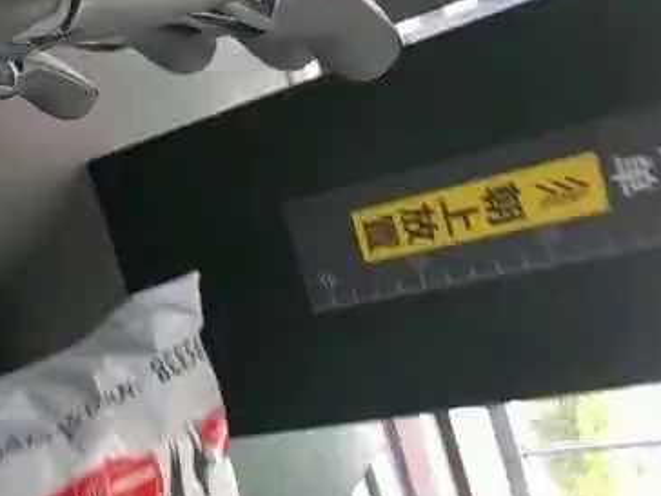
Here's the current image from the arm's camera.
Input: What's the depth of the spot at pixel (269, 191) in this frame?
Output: 34.4 cm
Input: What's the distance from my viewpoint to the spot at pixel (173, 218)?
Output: 36.2 cm
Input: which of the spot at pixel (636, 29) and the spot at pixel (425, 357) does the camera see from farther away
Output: The spot at pixel (425, 357)
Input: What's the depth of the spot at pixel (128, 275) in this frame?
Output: 37.8 cm
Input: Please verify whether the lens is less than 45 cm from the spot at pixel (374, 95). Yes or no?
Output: Yes
